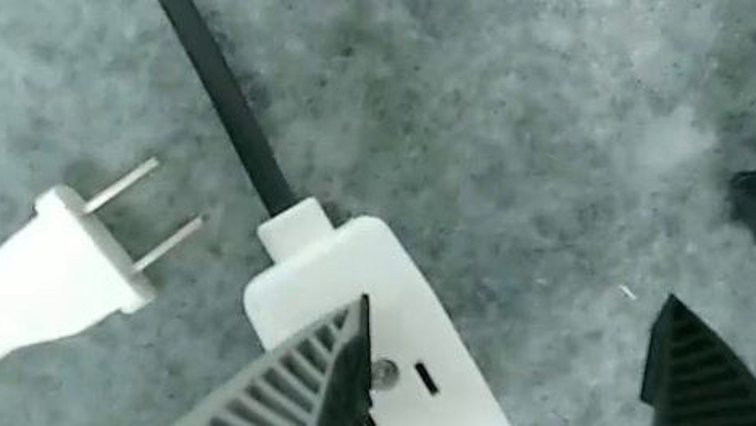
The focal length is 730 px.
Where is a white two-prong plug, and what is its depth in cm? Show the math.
Pixel: (62, 275)
Edge pixels: (32, 220), (81, 331)
Span in the image = sqrt((81 - 32)**2 + (331 - 220)**2) = 121 px
Physical span ~ 2.1 cm
Distance from the camera = focal length * physical span / span in the image = 730 * 2.1 / 121 = 12.7 cm
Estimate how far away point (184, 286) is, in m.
0.133
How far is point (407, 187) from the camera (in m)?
0.144
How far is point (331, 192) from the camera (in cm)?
14.0
